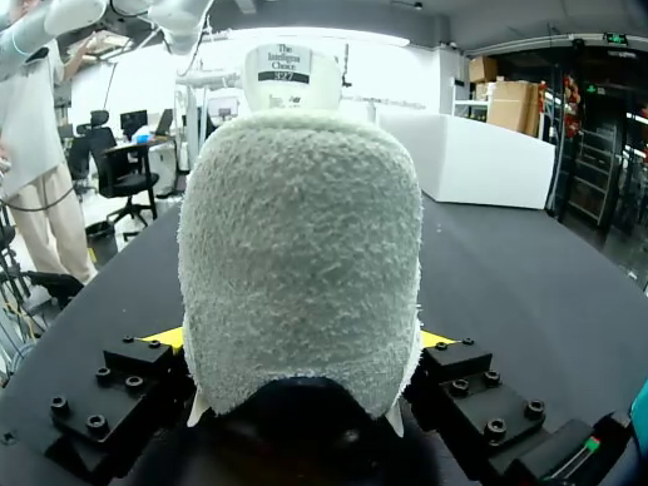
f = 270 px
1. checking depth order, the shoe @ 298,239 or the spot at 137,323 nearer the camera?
The shoe @ 298,239, it seems.
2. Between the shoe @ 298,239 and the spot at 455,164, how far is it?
They're about 0.40 metres apart.
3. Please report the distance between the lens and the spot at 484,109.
About 3.53 metres.
